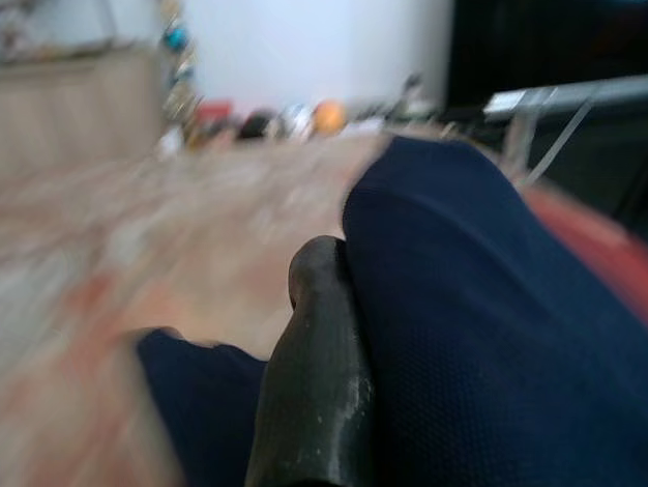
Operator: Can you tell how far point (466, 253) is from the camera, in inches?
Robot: 3.3in.
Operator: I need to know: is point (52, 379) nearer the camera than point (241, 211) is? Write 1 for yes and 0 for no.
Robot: 1
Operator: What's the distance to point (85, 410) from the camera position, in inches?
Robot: 9.2in.
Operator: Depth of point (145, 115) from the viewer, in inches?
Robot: 36.7in.
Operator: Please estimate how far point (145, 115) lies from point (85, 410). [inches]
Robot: 32.8in.
